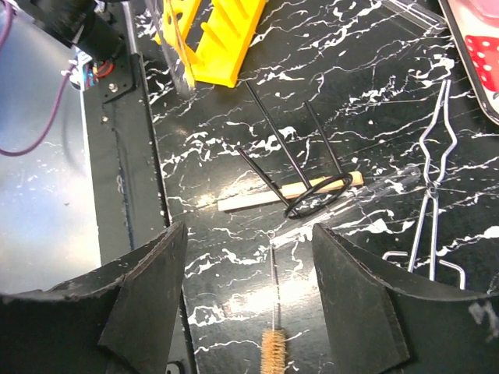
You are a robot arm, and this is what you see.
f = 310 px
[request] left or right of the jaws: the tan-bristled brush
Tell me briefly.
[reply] Should be right.
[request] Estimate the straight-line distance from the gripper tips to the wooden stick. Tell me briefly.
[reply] Around 227 mm to the wooden stick.
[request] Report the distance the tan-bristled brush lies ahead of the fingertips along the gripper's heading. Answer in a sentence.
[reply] It's 8 mm.
